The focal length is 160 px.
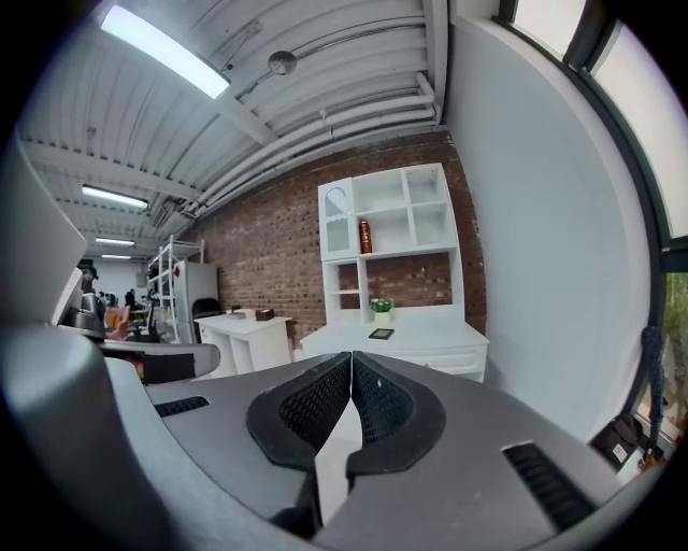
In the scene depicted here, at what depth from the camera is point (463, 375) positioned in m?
0.628

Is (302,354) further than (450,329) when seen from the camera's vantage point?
Yes

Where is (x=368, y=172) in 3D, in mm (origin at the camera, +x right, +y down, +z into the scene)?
(176, -1020, 1456)

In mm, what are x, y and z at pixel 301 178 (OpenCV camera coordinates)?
(-579, -1148, 1712)

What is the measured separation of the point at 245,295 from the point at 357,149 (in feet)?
7.473

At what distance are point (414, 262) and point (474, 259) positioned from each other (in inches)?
20.35

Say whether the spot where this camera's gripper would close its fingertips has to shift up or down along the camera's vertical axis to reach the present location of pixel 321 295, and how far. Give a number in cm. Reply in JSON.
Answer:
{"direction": "down", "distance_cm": 14.9}

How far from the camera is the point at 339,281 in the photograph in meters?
1.530

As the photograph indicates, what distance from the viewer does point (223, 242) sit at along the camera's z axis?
2.210 meters

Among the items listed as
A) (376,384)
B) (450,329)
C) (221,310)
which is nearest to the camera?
(376,384)

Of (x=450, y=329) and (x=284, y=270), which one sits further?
(x=284, y=270)

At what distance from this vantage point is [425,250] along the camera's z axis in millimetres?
1038

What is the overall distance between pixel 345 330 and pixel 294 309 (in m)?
0.889

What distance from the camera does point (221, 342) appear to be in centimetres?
140.7

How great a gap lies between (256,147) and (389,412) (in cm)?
266.2

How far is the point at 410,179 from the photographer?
1140 millimetres

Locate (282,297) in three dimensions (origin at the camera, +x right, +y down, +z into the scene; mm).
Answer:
(-778, 256, 1761)

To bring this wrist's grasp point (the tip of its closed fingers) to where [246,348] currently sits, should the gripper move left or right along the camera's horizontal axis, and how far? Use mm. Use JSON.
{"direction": "left", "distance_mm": 918}

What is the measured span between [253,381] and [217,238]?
3197 mm

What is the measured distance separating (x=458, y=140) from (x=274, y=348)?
262.7 cm

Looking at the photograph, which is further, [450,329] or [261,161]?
[261,161]

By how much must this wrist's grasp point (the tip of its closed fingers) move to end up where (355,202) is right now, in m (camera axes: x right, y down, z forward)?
(0.044, -0.614, 1.090)

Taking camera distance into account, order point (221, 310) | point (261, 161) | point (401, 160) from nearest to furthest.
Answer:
point (401, 160) → point (261, 161) → point (221, 310)

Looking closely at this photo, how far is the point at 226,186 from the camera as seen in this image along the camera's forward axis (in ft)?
6.035

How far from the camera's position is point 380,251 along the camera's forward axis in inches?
53.20

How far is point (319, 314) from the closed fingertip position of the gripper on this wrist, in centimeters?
156.5

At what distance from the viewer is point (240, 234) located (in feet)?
6.727
